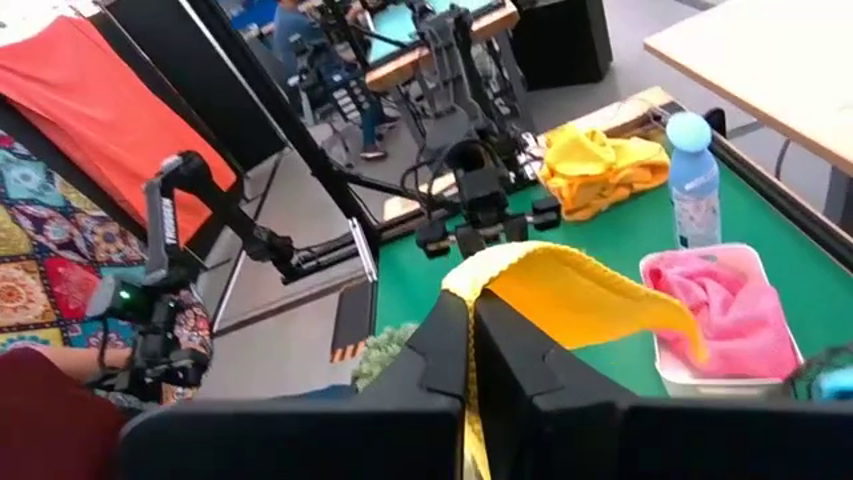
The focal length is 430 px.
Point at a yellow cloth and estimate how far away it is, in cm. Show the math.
Location: (600, 167)
Opposite edges: (547, 185), (643, 140)
Span in pixels = √((643 - 547)² + (185 - 140)²) = 106 px
Actual span ≈ 19.7 cm
Depth = focal length · actual span / span in pixels = 430 · 19.7 / 106 = 79.9 cm
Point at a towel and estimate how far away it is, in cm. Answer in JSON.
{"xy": [733, 302], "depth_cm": 50.5}
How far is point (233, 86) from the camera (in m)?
3.73
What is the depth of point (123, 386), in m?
0.68
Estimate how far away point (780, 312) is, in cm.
46.3
